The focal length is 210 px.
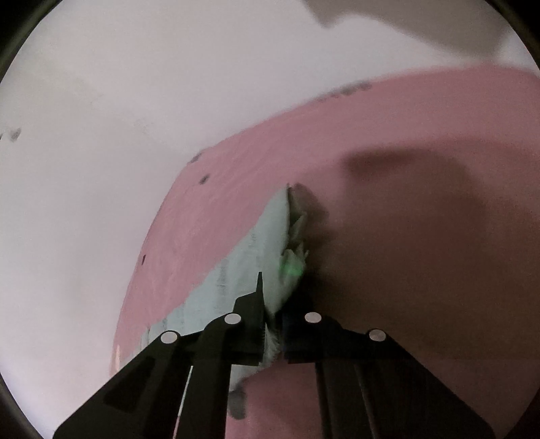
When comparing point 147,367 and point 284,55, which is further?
point 284,55

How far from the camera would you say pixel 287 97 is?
1.085 feet

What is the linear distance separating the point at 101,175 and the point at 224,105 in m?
0.53

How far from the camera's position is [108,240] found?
0.59m

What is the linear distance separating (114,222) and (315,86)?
760 millimetres

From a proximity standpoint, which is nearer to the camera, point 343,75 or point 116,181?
point 343,75

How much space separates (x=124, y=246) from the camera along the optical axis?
2.075 ft

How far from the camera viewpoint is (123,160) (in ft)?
1.87

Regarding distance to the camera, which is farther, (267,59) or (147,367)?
(267,59)

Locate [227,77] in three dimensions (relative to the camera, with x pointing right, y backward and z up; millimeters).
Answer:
(-90, -325, 300)

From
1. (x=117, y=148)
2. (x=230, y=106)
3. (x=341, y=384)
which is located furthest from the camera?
(x=117, y=148)

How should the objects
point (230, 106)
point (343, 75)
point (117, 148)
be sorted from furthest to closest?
point (117, 148) > point (230, 106) > point (343, 75)

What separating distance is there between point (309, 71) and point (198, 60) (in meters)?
0.23

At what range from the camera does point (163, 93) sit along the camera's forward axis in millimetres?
403

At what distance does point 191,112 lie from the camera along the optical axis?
44.5 cm

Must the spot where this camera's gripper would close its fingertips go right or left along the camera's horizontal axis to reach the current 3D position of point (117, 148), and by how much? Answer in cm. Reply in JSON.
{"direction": "left", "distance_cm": 55.8}

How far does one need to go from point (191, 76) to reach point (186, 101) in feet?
0.29

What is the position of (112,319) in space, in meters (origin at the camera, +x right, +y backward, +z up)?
(-0.678, -0.610, -0.388)

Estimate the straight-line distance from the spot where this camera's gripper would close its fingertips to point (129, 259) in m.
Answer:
0.77

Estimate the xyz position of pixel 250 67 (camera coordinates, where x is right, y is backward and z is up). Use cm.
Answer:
(-4.1, -29.3, 29.3)

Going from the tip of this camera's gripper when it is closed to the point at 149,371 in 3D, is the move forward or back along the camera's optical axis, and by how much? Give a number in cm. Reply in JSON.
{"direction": "back", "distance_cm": 8.1}

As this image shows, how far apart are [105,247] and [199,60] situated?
69.9 centimetres

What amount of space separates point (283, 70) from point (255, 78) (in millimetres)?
62

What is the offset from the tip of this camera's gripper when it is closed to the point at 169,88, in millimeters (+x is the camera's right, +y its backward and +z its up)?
(-262, -255, 388)

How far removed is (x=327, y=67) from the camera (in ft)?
0.81

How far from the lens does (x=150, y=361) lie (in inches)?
2.04

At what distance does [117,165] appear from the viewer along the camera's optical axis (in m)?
0.56
